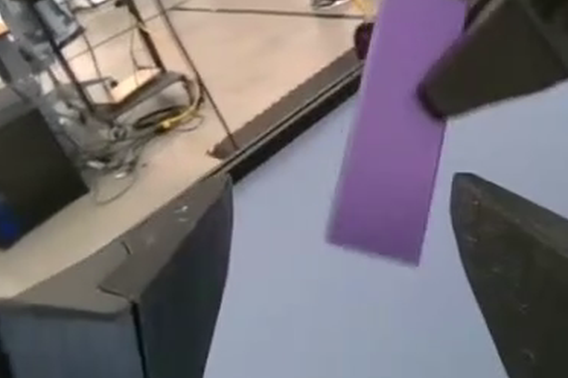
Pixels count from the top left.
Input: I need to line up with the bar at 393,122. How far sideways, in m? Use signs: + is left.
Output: -0.016
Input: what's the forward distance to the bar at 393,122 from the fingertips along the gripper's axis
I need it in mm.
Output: 31
